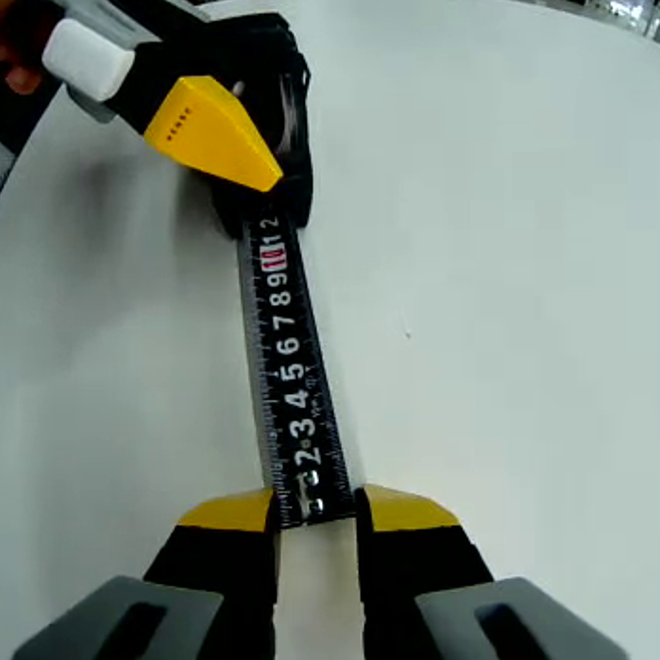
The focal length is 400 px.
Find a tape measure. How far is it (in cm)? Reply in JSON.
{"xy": [294, 412], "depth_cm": 12.6}
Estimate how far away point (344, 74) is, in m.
0.264
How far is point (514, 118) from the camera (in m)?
0.235
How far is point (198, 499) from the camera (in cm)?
12.5
